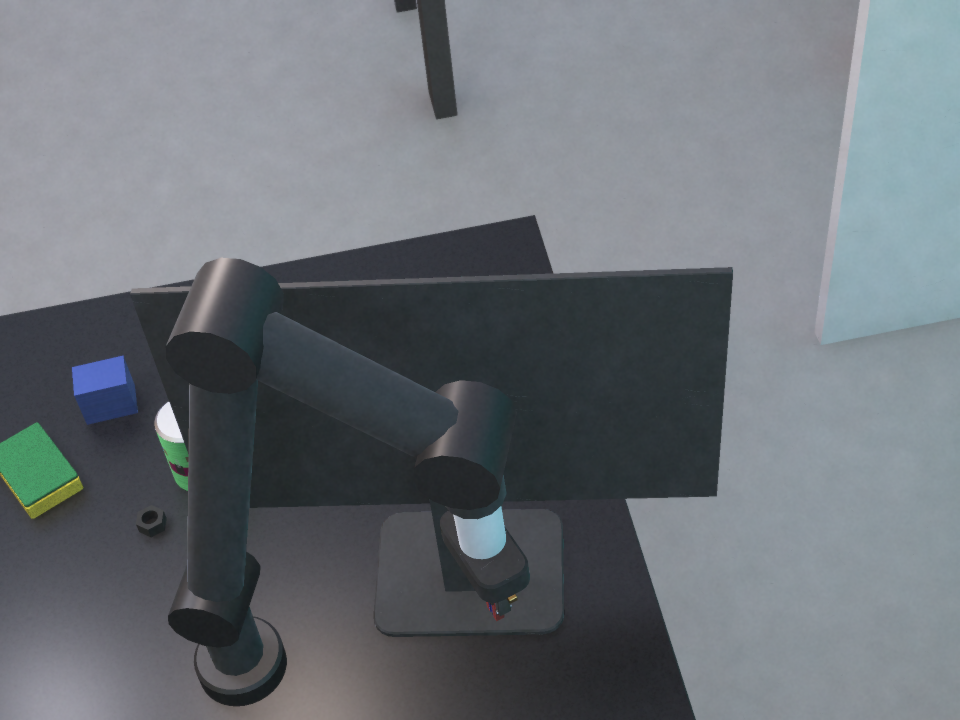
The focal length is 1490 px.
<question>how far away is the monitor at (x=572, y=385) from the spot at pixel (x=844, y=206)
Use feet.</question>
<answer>4.0</answer>
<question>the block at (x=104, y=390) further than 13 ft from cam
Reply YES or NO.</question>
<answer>NO</answer>
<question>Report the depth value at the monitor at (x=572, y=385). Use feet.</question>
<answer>4.9</answer>
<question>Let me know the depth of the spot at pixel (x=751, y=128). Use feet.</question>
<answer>10.6</answer>
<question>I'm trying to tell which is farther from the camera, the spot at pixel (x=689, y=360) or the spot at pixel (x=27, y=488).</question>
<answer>spot at pixel (x=27, y=488)</answer>
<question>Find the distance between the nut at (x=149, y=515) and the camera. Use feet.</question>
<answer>6.0</answer>
